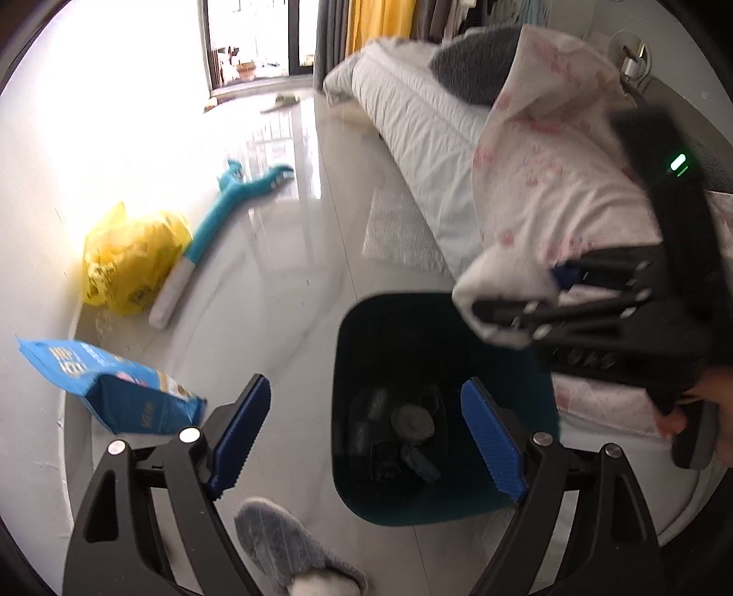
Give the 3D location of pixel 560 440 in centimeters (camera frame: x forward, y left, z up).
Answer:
(20.7, -19.7, -13.7)

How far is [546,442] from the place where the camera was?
69 millimetres

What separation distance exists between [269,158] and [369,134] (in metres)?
0.443

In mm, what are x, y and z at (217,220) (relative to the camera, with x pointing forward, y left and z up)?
(686, 409, 232)

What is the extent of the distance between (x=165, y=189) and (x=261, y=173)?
406 mm

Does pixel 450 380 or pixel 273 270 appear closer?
pixel 450 380

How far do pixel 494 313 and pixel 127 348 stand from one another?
2.435 ft

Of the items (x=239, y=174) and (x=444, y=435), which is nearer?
(x=444, y=435)

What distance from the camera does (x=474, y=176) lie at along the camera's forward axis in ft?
1.031

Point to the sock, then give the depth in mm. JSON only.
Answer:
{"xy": [499, 293], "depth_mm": 154}

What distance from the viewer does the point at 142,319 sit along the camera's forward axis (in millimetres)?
540

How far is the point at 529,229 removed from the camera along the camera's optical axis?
25.8cm

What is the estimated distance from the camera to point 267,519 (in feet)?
1.129

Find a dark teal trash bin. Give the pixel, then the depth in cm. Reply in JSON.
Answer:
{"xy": [440, 321], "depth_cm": 31.9}

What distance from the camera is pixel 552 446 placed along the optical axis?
6.7 centimetres

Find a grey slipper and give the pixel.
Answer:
(284, 545)

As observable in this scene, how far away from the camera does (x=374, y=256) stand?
68.1 centimetres

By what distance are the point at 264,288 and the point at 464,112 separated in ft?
1.761

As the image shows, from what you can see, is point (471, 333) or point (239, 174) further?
point (239, 174)

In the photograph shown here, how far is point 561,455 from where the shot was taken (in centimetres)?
6.2
